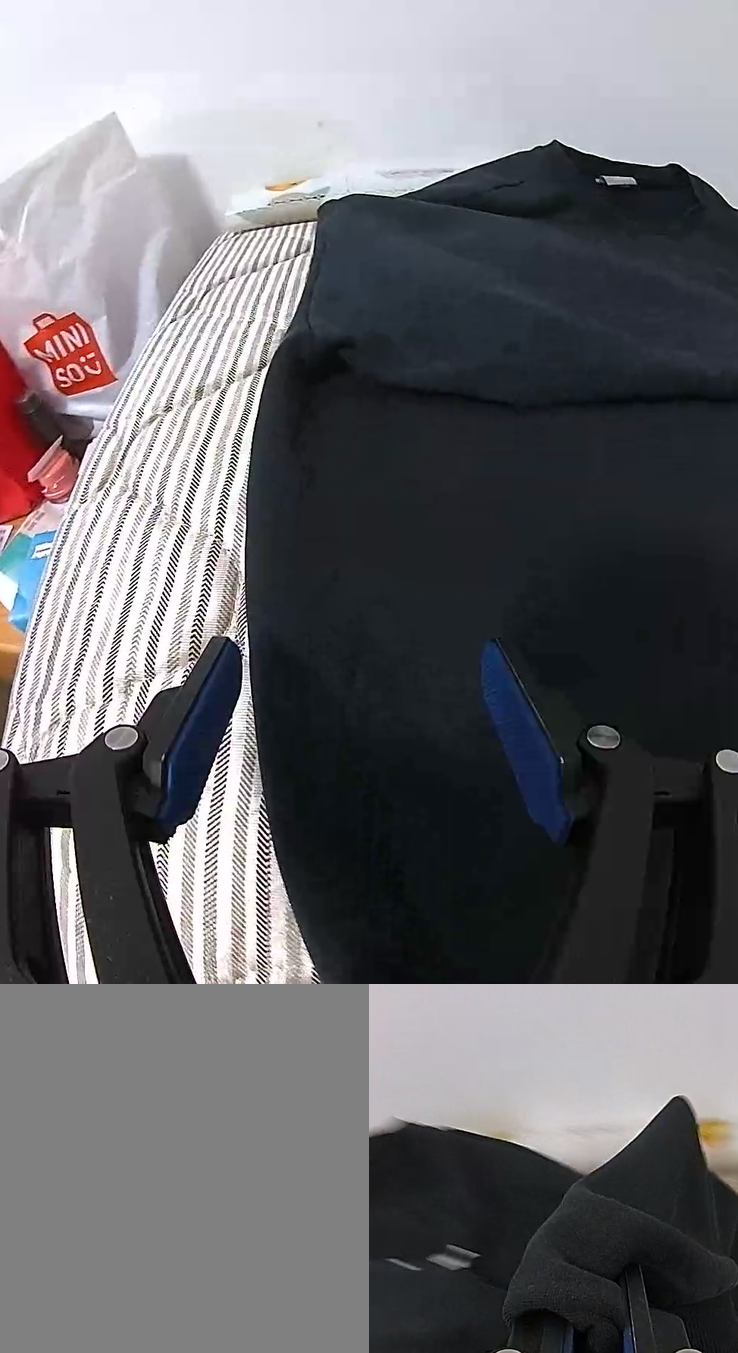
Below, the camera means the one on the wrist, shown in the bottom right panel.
<question>Work out how far the spot at pixel (392, 1136) is from the camera's viewpoint. (in cm)</question>
<answer>46</answer>
<question>Is the camera more than 100 centimetres away from the spot at pixel (519, 1170)? Reply YES or NO.</question>
<answer>NO</answer>
<question>Tell me how far into the scene the spot at pixel (539, 990) sits, measured from the camera. (in cm)</question>
<answer>40</answer>
<question>Quick one: depth of the spot at pixel (497, 1004)? (in cm)</question>
<answer>41</answer>
<question>Distance of the spot at pixel (405, 1106) from the lens? (in cm)</question>
<answer>46</answer>
<question>What's the range from the camera to the spot at pixel (674, 1241)? (in cm)</question>
<answer>12</answer>
<question>For this image, determine the depth of the spot at pixel (515, 1042). (in cm)</question>
<answer>43</answer>
<question>Between the spot at pixel (674, 1241) and the spot at pixel (497, 1004), what's the distance? (in cm)</question>
<answer>35</answer>
